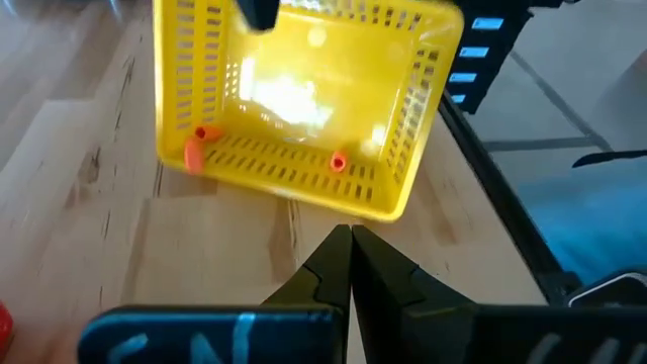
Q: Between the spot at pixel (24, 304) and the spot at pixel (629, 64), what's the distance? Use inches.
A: 122.1
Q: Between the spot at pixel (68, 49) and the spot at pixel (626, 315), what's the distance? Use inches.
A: 15.6
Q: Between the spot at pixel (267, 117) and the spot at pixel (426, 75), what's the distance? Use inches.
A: 4.4
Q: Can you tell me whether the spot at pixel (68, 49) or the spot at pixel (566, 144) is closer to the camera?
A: spot at pixel (68, 49)
